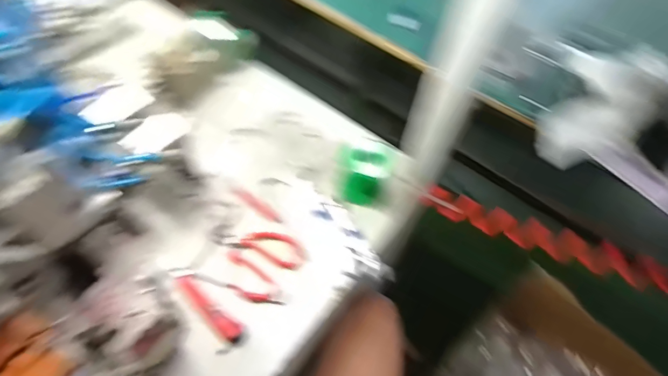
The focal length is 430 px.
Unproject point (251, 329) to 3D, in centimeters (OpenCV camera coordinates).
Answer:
(-10.1, 17.2, 52.4)

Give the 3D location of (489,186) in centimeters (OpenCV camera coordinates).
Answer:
(49.2, -0.6, 135.7)

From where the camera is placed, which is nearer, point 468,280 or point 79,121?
point 79,121

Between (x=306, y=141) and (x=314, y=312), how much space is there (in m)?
0.293

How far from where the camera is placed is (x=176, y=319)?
1.724ft

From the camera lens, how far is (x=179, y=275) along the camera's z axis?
1.823 feet

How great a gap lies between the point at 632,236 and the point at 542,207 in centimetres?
24.3

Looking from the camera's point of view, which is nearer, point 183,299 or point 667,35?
point 183,299

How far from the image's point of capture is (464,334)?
106.2cm

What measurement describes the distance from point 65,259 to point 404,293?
0.875 meters

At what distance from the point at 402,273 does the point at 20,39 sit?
0.981 metres

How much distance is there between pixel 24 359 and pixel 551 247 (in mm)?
1037

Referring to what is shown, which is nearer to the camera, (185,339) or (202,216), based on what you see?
(185,339)

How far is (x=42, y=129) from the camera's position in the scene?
0.530m

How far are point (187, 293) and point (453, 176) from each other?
1.069 metres

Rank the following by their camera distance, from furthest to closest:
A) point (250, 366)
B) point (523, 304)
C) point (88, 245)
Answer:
1. point (523, 304)
2. point (88, 245)
3. point (250, 366)

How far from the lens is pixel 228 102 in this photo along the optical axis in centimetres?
72.5

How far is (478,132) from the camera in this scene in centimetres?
135.0

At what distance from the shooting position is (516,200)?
1.292 metres

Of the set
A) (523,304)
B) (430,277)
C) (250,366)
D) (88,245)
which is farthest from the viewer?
(430,277)

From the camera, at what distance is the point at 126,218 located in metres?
0.576

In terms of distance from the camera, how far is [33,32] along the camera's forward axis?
572 millimetres

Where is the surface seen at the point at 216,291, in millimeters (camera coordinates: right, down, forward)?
(-149, 131, 546)
